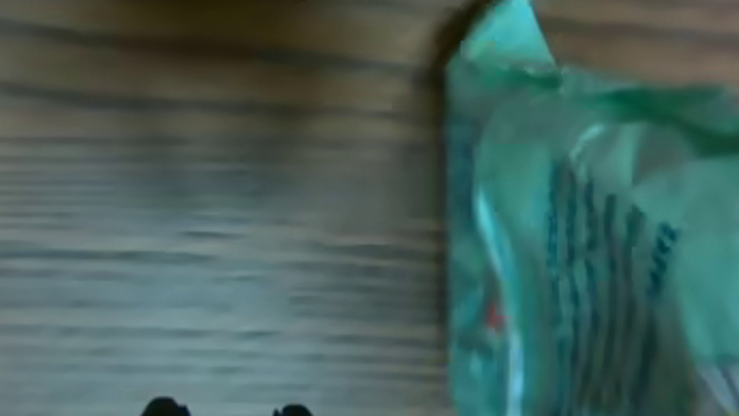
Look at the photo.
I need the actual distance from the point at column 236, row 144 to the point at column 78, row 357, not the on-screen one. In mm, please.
Around 52 mm
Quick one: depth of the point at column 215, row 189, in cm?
Around 11.4 cm
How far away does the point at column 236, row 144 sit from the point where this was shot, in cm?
Around 11.1 cm
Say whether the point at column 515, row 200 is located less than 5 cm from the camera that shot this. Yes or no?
No
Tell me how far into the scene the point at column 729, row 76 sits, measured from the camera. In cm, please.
Around 12.4 cm
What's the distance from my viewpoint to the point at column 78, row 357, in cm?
Around 12.4 cm
